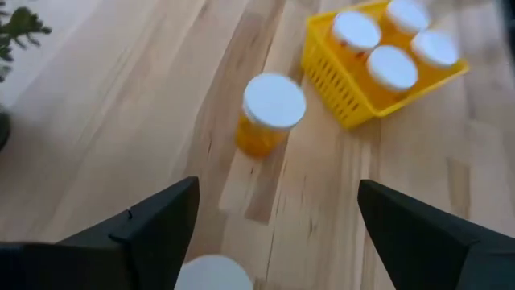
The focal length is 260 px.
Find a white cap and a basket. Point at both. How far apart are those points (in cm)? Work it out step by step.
White cap: at (274, 101), depth ~ 18.2 cm
Basket: at (351, 105), depth ~ 24.0 cm
Offset across the image ~ 7.4 cm
Depth offset = 24.0 - 18.2 = 5.8 cm
Total distance = sqrt(offset across the image**2 + depth offset**2) = sqrt(7.4**2 + 5.8**2) = 9.4 cm
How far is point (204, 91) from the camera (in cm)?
24.7
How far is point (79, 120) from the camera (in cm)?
20.7
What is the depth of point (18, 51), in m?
0.217
